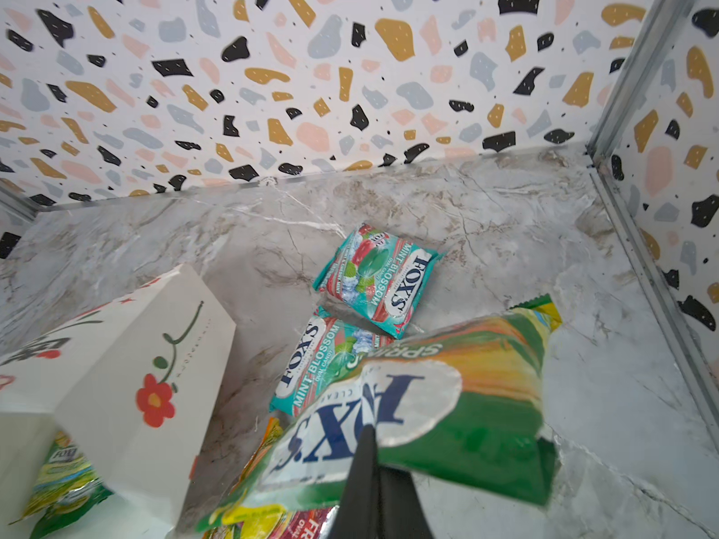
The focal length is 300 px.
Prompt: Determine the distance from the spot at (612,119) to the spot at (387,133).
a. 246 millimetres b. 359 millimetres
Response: b

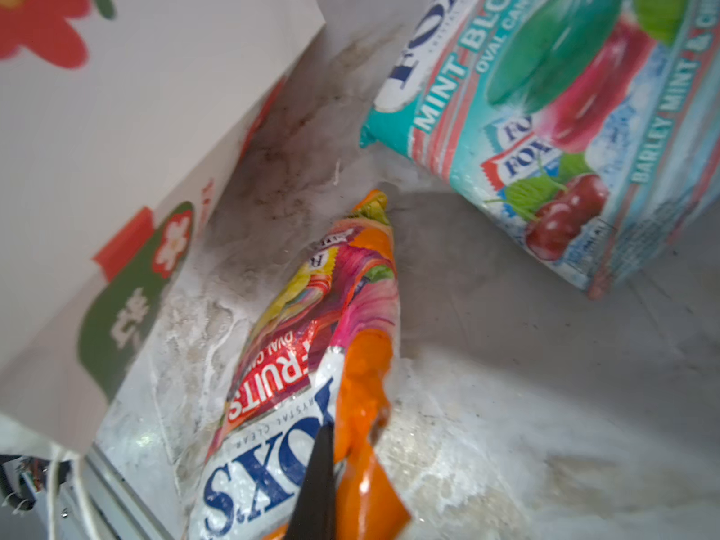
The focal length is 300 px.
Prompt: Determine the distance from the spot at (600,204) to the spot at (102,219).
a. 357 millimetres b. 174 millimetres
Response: b

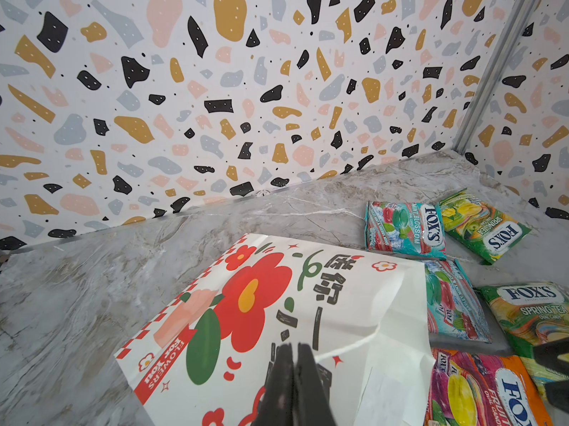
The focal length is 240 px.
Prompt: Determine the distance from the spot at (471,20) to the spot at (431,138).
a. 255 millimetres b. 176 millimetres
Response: a

